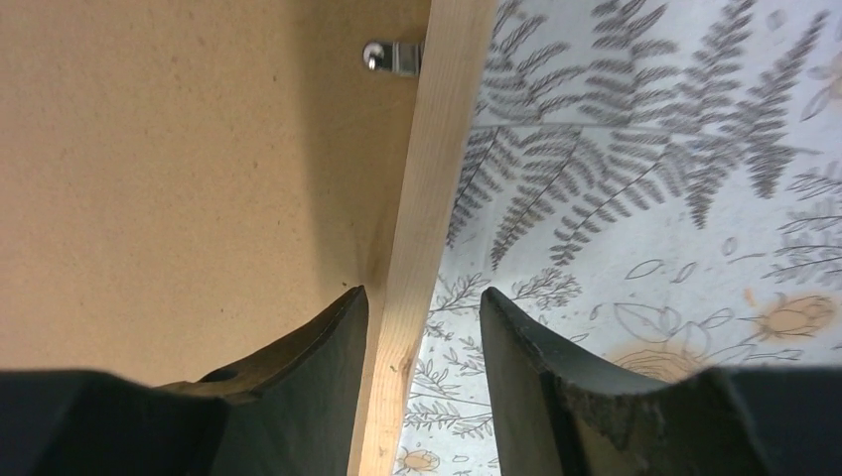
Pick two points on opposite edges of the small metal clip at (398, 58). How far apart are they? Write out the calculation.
Physical size ≈ 1.7 cm
Edges: (363, 57), (421, 59)
Size in the image = √((421 − 363)² + (59 − 57)²) = 58 px
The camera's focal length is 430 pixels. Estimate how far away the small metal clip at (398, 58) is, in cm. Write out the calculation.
Depth = focal length × physical size ÷ size in the image = 430 × 1.7 ÷ 58 = 12.6 cm
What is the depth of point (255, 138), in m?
0.139
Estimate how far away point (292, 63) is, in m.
0.126
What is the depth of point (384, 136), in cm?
13.1
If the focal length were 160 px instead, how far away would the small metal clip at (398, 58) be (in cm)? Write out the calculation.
Depth = focal length × physical size ÷ size in the image = 160 × 1.7 ÷ 58 = 4.7 cm
